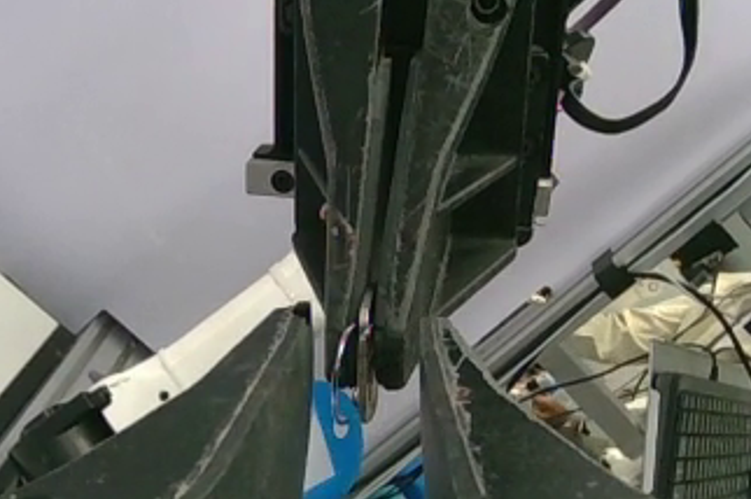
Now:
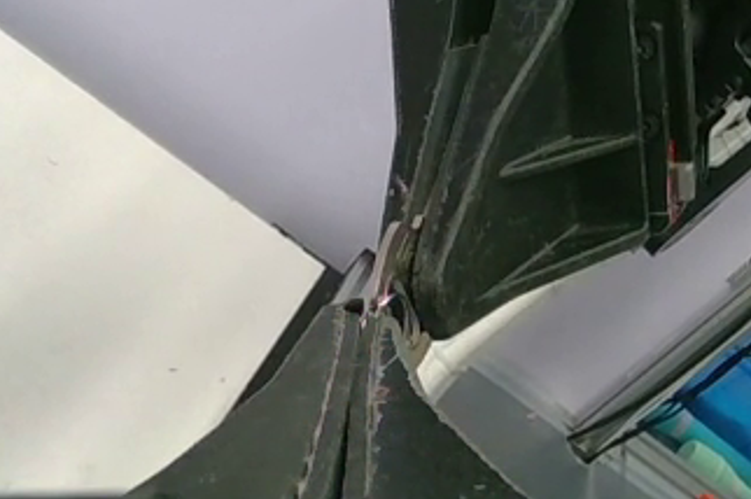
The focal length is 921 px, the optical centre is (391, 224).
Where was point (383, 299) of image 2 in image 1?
moved
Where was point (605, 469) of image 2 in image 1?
out of view
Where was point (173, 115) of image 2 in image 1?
out of view
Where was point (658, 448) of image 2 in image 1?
out of view
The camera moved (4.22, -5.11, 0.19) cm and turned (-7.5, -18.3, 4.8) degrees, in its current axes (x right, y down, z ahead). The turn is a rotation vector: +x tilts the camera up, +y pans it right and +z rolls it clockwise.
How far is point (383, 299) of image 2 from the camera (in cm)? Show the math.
Match in image 1: it moved, so can't triangulate
Estimated depth: about 16.1 cm
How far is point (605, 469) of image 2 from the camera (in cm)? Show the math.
Match in image 1: out of view, so can't triangulate
Estimated depth: about 93.6 cm
